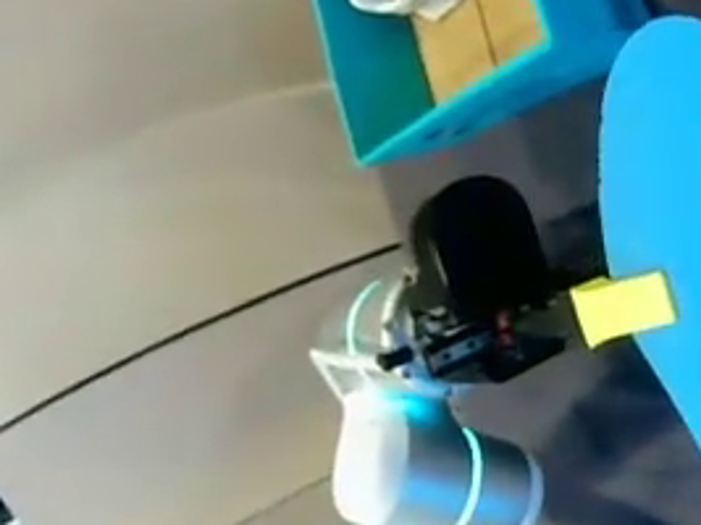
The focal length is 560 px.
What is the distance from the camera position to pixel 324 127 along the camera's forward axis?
1.881m

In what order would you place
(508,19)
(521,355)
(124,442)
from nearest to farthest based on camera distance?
(521,355)
(508,19)
(124,442)

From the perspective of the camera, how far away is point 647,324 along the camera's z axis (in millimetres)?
197

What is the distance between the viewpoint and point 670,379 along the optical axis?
205 mm

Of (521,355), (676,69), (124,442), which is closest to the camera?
(676,69)

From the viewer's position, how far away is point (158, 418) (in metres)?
1.553

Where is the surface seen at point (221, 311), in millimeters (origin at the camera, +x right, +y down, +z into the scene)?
(-383, 126, 1599)

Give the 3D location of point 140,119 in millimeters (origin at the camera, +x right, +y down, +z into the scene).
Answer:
(-710, -468, 1676)

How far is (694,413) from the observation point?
0.656 ft

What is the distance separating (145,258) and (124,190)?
23.2 centimetres

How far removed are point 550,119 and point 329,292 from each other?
3.986ft

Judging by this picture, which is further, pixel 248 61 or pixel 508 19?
pixel 248 61

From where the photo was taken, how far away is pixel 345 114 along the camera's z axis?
70.8cm

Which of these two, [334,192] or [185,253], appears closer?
[185,253]

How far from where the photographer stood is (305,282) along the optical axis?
5.569 ft

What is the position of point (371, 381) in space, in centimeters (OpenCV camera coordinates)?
(1.5, 9.3, 43.0)

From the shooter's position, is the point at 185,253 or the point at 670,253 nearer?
the point at 670,253

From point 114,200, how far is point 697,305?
1.681m

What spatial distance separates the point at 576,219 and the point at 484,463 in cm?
30.0

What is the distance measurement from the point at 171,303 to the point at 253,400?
0.400 m

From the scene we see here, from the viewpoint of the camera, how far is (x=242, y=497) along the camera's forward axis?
176.9 centimetres

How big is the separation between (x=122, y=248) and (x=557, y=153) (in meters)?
1.350

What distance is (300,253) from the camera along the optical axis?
1.718m
